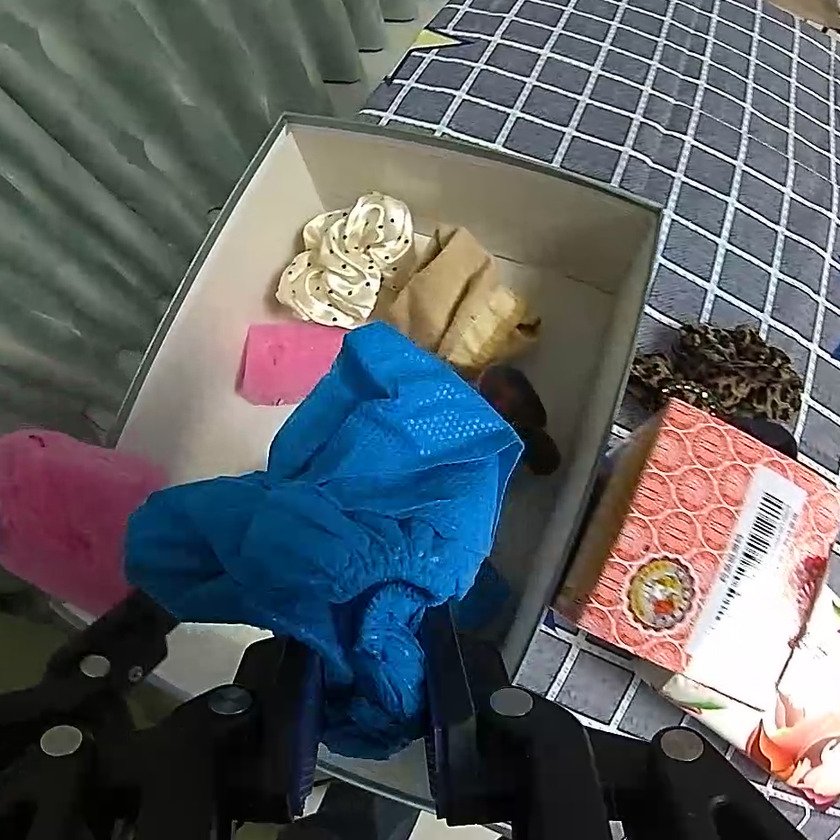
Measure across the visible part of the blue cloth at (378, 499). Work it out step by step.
Real size ≈ 6.0 cm
Opposite edges: (271, 629), (471, 387)
Size in the image = sqrt((471 - 271)^2 + (629 - 387)^2) = 314 px
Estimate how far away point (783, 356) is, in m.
0.231
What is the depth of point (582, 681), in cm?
26.9
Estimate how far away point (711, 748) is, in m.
0.061
